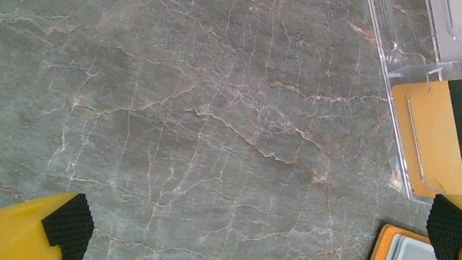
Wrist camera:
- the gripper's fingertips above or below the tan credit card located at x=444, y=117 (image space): below
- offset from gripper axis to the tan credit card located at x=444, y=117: 12cm to the right and 5cm down
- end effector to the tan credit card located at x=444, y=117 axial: 12cm
